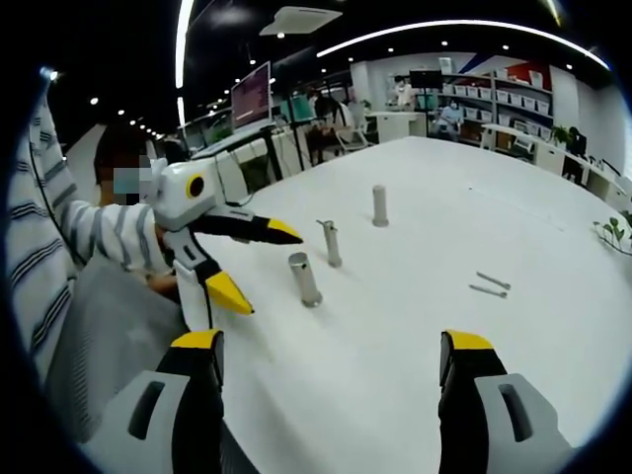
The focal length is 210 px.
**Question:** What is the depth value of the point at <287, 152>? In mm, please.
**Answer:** 1971 mm

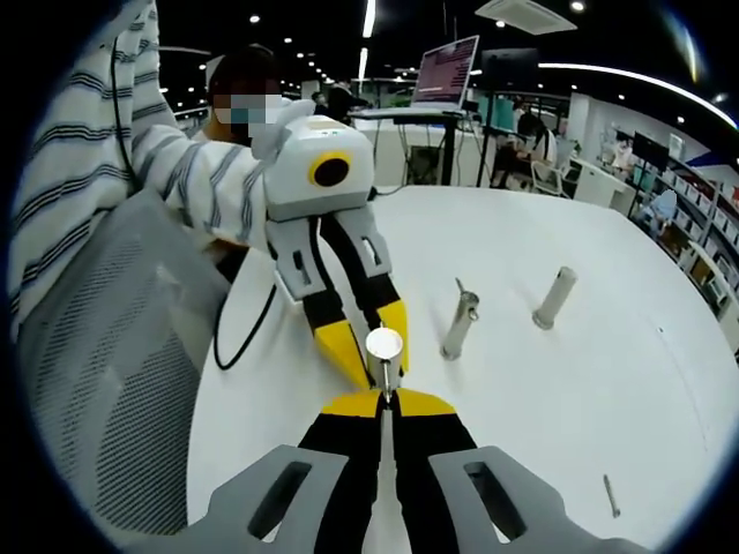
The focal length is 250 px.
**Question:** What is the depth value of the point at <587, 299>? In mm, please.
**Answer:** 238 mm

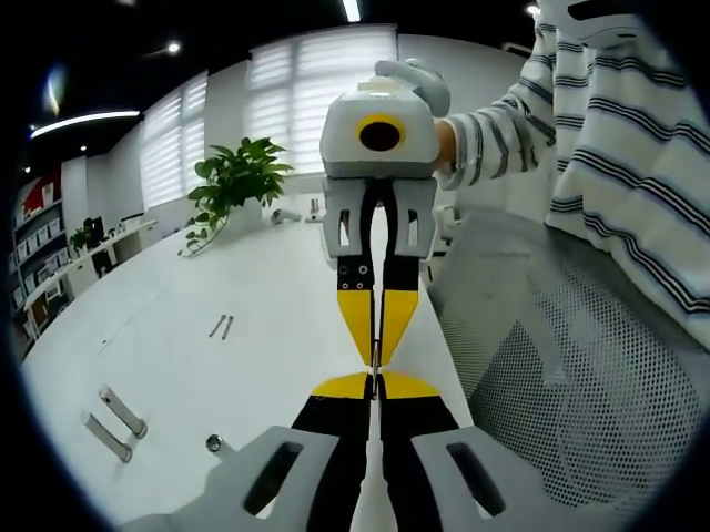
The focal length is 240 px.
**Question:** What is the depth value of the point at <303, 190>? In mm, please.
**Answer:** 2338 mm

